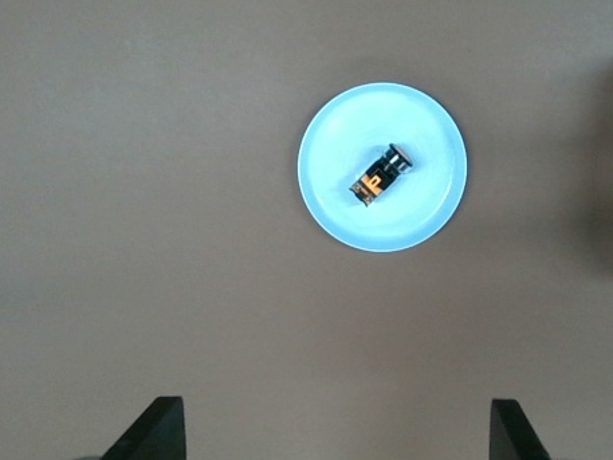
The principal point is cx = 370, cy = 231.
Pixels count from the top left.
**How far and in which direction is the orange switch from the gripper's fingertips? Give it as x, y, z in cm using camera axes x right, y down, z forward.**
[2.4, -12.3, 38.7]

